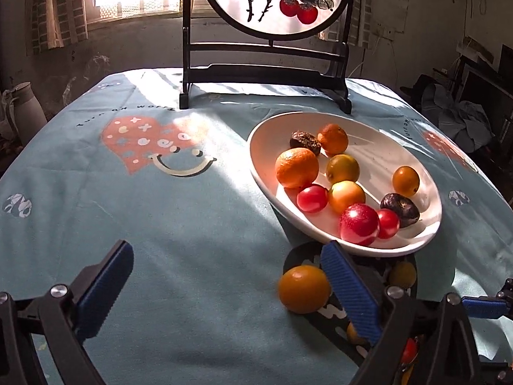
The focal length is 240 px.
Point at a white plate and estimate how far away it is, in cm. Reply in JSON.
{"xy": [378, 154], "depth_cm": 31.6}
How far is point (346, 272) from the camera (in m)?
0.084
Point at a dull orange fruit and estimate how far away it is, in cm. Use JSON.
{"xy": [296, 167], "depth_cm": 22.4}
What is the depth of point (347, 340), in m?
0.131
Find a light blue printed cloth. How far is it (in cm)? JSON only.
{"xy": [197, 347], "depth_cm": 13.1}
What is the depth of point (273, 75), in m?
0.475
